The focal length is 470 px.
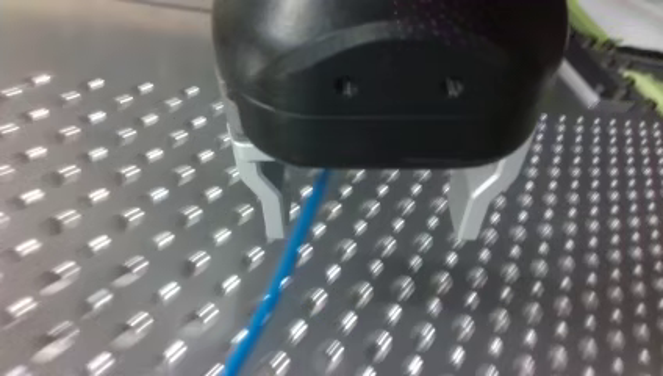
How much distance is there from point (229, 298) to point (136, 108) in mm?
95

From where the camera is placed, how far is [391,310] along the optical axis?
0.182 m

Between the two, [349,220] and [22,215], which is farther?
[349,220]

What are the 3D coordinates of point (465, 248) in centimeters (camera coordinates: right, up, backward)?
(5.9, -2.1, -22.0)

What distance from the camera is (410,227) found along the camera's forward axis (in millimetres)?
215

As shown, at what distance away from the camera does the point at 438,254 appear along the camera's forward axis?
8.29 inches

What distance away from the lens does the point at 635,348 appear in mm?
218

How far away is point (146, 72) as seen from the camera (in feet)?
0.713

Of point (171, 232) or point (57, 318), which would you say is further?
point (171, 232)

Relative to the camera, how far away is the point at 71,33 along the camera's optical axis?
216 mm

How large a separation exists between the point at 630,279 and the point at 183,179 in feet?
0.753

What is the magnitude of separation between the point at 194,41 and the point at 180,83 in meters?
0.036

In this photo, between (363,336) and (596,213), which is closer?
(363,336)

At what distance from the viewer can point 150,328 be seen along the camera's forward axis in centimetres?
14.6

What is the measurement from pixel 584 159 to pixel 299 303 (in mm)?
238

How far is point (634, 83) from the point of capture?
440 millimetres

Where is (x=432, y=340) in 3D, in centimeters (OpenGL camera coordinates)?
(3.6, -5.2, -18.1)
